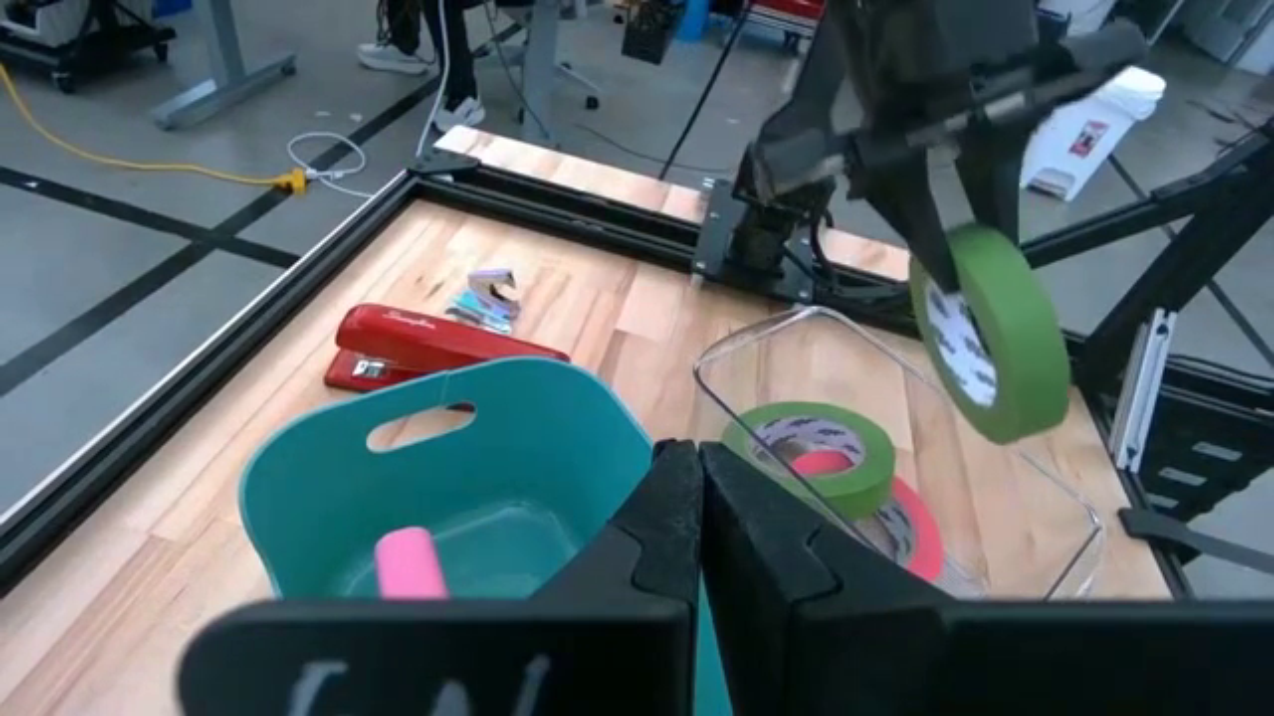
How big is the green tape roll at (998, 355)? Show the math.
True size ~ 10.5 cm
Edges: (948, 238), (1038, 430)
Size in pixels = sqrt((1038 - 948)**2 + (430 - 238)**2) = 212 px
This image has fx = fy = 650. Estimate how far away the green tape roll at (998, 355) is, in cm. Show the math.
Depth = focal length * true size / size in pixels = 650 * 10.5 / 212 = 32.2 cm
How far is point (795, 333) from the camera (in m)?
0.64
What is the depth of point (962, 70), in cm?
26.6
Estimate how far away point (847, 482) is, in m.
0.41
